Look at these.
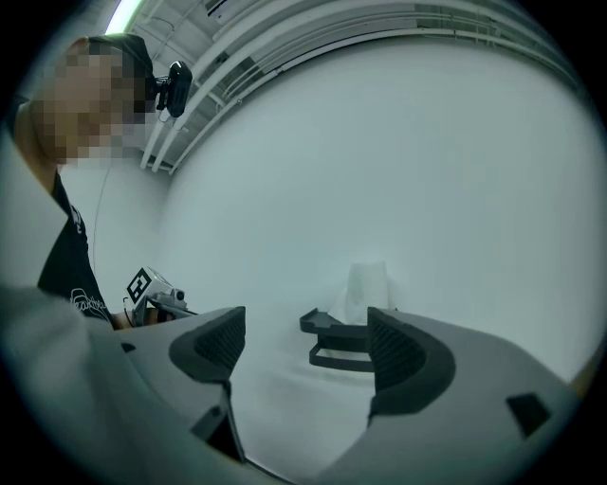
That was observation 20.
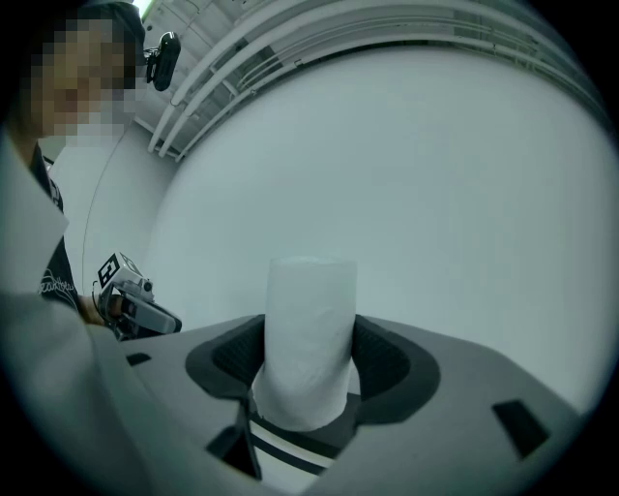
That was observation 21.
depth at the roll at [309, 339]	6.8 centimeters
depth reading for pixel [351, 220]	20.9 centimeters
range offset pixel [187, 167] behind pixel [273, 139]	66.5 centimeters
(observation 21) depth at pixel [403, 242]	16.9 centimeters
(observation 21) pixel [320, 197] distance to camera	24.5 centimeters
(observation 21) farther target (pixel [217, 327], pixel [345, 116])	pixel [345, 116]
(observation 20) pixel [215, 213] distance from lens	60.9 centimeters
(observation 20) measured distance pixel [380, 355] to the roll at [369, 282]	16.6 centimeters
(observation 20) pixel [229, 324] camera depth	6.8 centimeters
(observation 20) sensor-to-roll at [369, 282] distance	21.3 centimeters
